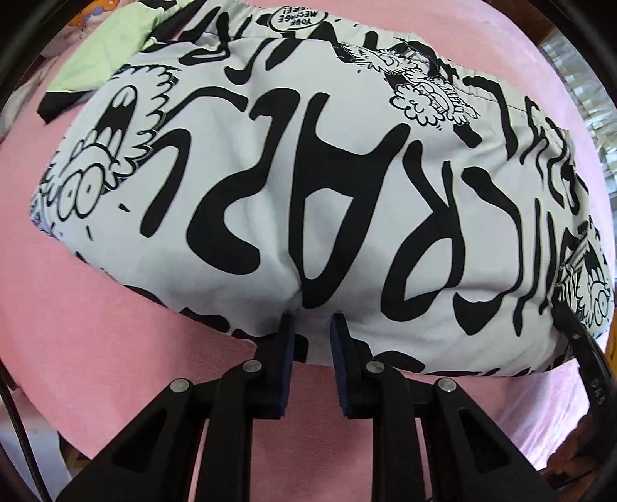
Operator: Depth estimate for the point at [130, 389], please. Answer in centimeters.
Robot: That's 11.5 centimeters.
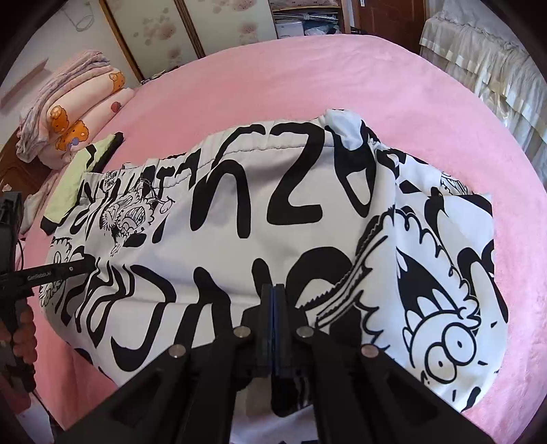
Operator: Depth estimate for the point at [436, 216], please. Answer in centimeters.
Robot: That's 14.9 centimeters.
